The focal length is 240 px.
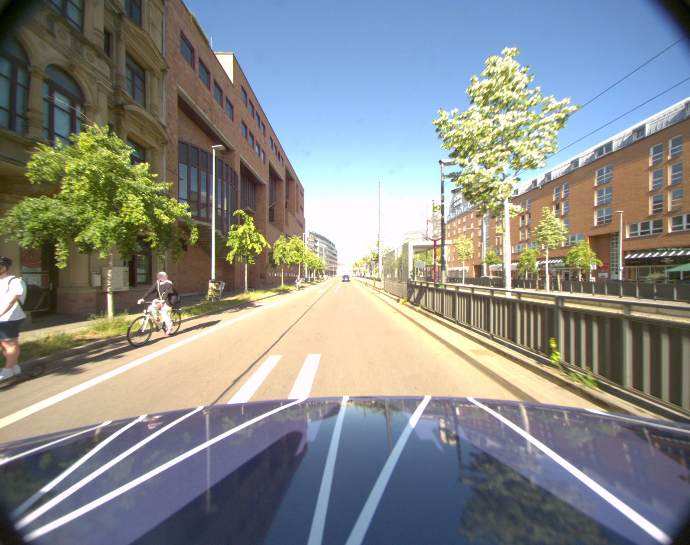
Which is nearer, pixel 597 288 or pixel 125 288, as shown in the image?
pixel 125 288

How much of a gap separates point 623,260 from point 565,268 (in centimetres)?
747

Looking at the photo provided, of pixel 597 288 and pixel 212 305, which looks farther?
pixel 597 288

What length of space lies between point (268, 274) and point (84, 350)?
25.6 metres

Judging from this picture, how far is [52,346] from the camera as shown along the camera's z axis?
17.7ft

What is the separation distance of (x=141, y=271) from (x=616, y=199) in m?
49.4

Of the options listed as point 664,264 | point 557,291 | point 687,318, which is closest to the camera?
point 687,318

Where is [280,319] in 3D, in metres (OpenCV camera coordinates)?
(-2.59, 1.74, 9.57)

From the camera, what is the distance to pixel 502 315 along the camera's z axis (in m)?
4.10

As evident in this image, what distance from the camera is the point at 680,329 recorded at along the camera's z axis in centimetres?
718

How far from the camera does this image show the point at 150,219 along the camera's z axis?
6.87 meters

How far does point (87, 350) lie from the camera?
19.0ft

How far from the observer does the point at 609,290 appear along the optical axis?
13157mm

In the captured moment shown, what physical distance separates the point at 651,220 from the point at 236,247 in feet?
143

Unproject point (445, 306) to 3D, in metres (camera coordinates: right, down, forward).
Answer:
(2.67, 0.84, 6.52)

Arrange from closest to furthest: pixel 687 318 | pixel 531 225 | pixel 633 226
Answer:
pixel 687 318 → pixel 633 226 → pixel 531 225

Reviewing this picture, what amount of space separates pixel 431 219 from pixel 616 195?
39840mm

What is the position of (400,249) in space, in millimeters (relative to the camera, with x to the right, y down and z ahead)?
(2783, -1330, 12524)

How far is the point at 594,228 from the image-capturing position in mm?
33693

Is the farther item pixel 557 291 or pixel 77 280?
pixel 557 291

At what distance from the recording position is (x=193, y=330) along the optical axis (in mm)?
8013

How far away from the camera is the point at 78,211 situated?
653 centimetres

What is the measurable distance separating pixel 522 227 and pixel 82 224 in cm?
5912
